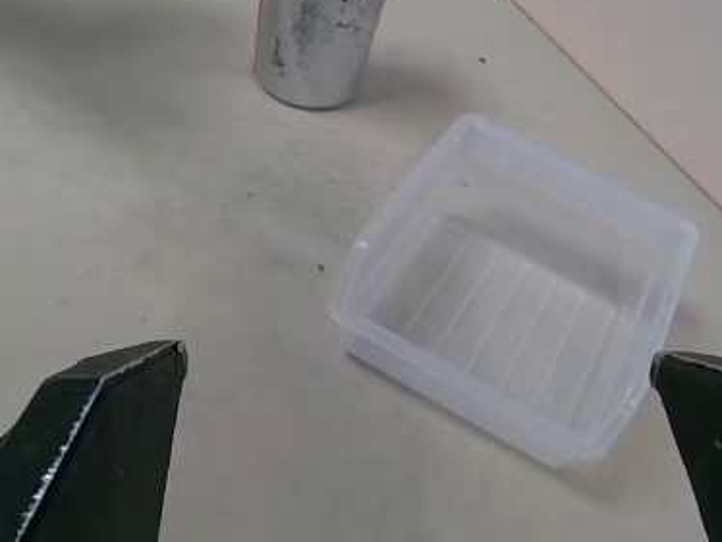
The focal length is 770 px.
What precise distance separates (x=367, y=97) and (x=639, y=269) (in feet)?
0.47

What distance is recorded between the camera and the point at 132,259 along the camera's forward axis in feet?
0.88

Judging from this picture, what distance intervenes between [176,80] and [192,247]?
100 millimetres

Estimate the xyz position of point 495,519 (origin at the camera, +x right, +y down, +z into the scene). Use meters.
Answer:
(0.040, 0.075, 0.227)

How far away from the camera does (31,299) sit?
24.7 centimetres

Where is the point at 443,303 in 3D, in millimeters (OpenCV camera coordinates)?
(30, 12, 283)

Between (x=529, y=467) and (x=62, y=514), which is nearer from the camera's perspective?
(x=62, y=514)

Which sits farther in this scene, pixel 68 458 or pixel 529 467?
pixel 529 467

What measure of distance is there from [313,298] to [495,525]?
100mm

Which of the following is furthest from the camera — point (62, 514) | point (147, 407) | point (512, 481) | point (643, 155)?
point (643, 155)

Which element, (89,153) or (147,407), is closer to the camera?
(147,407)

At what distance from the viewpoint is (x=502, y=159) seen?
30.6cm

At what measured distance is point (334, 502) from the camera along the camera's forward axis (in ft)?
0.72

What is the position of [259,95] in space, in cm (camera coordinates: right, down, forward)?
(-4.5, -7.8, 34.2)

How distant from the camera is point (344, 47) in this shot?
321 millimetres

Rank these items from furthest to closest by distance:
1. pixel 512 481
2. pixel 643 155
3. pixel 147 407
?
pixel 643 155 → pixel 512 481 → pixel 147 407

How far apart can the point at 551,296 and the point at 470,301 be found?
0.116 ft

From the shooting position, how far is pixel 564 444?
23.6cm

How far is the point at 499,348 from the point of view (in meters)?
0.27

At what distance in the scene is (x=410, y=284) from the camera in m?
0.29

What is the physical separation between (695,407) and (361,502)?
14.5 cm

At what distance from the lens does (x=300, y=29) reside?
314 millimetres

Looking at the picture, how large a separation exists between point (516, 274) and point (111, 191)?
0.16 metres
